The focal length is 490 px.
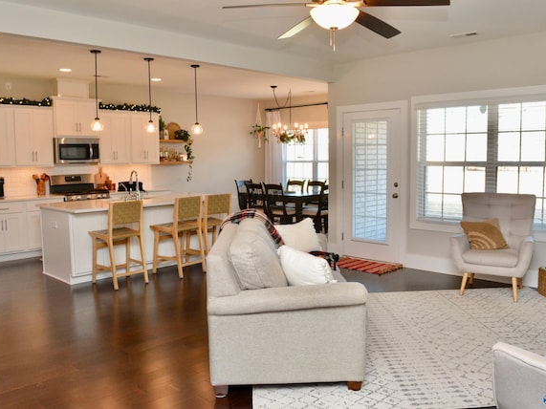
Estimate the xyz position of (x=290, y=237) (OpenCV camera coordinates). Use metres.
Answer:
(0.15, 0.28, 4.14)

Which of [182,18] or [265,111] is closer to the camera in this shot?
[182,18]

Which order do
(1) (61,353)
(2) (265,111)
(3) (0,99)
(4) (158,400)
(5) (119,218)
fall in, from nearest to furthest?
(4) (158,400), (1) (61,353), (5) (119,218), (3) (0,99), (2) (265,111)

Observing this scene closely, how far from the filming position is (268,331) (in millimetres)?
2872

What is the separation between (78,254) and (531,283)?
5141 mm

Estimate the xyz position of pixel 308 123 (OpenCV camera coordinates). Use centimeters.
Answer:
(76, -172, 1038)

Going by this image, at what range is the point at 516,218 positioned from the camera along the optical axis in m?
5.20

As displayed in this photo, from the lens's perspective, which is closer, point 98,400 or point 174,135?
point 98,400

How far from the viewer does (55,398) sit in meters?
2.99

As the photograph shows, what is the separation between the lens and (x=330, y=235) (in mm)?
7296

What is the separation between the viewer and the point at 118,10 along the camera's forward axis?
435cm

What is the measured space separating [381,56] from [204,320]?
4.19m

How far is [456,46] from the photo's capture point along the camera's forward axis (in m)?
5.78

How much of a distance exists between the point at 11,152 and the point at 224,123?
4.45 m

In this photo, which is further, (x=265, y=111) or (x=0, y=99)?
(x=265, y=111)

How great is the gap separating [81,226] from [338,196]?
3503 millimetres

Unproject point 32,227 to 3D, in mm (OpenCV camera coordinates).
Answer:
(-3621, 354, 7388)

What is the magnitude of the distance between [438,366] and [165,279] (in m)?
3.53

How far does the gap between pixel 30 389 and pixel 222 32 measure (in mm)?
3734

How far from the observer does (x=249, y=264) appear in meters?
2.89

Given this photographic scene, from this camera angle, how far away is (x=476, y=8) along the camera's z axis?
430 centimetres

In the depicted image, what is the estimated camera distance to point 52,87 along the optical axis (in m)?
7.97

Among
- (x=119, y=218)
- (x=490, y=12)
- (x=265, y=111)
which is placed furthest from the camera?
(x=265, y=111)
